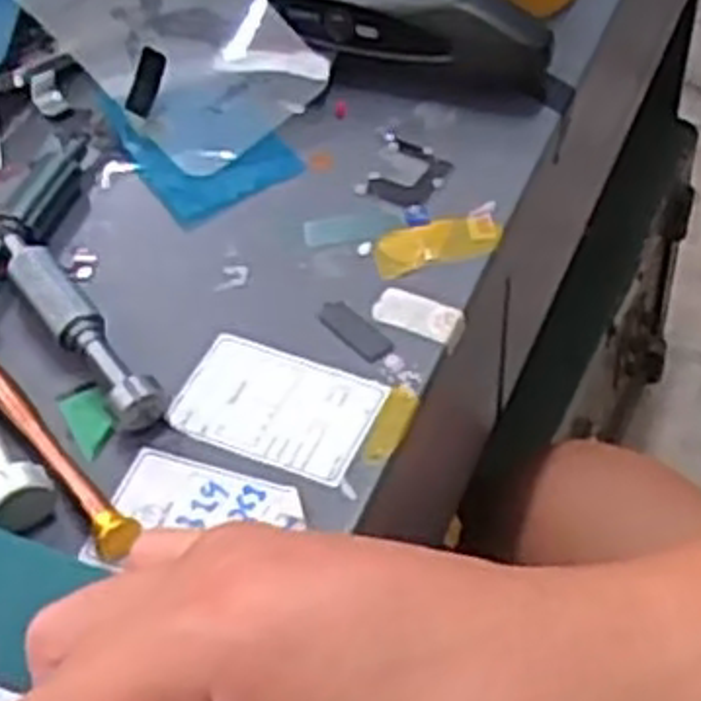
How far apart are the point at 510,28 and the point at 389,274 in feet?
0.361

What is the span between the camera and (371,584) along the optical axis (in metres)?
0.242

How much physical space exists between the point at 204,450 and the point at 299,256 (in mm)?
84

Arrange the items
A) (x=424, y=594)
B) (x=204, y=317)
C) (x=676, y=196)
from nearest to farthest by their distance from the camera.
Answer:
(x=424, y=594)
(x=204, y=317)
(x=676, y=196)

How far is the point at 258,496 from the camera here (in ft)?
1.208

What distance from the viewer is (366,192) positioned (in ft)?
1.473

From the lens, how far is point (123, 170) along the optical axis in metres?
0.464

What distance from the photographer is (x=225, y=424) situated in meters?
0.388

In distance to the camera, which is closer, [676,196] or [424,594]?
[424,594]

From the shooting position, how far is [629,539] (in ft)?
1.970

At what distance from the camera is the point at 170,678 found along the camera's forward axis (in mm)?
237

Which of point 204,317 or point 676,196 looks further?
point 676,196

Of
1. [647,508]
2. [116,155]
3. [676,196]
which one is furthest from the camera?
[676,196]

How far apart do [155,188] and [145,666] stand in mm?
248

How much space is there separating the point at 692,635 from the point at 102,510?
172 millimetres

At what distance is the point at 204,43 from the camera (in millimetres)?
477

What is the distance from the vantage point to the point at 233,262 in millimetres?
429

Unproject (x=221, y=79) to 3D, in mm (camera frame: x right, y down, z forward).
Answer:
(-48, -103, 474)

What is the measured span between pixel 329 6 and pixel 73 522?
0.718 feet

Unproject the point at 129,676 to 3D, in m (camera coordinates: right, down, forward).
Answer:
(-0.040, 0.061, 0.240)

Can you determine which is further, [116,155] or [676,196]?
[676,196]

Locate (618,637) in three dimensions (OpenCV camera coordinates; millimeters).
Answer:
(54, 58, 247)

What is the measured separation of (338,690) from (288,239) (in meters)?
0.229
